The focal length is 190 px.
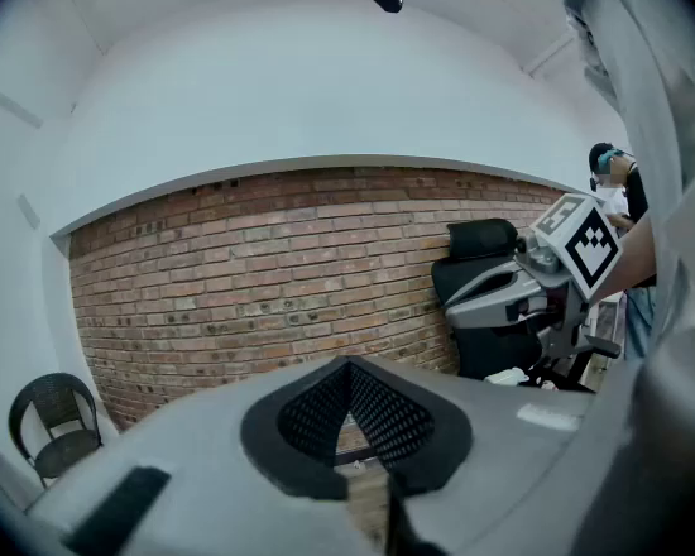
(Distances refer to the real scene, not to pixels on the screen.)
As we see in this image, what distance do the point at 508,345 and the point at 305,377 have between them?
0.89 metres

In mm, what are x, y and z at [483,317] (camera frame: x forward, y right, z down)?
(169, 137, 42)

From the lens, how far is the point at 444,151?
0.67m

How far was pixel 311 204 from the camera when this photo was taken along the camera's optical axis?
2.384 feet

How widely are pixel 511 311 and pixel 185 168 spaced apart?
91.9cm

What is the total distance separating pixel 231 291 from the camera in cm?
68.7

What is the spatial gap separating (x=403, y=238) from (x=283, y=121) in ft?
2.20

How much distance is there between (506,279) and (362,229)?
0.63 m

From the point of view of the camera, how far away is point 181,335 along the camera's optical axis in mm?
648

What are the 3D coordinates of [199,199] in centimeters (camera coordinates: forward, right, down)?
(63.7, -62.7, -32.7)

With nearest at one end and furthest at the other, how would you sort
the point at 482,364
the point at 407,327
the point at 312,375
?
1. the point at 312,375
2. the point at 482,364
3. the point at 407,327

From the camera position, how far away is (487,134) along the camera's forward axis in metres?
0.71

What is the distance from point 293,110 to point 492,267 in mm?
1011

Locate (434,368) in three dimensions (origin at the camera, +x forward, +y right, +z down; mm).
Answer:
(868, 432, 456)

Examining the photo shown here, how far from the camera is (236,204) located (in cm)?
67.2

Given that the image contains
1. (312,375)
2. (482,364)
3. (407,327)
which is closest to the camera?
(312,375)

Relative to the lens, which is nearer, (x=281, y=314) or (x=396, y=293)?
(x=281, y=314)

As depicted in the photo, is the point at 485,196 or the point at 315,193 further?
the point at 485,196

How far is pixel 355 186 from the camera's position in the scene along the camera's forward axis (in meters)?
0.76

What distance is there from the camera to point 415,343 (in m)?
0.84

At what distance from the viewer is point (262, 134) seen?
1.753 feet

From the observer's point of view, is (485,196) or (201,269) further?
(485,196)

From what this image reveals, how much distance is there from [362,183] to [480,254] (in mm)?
590
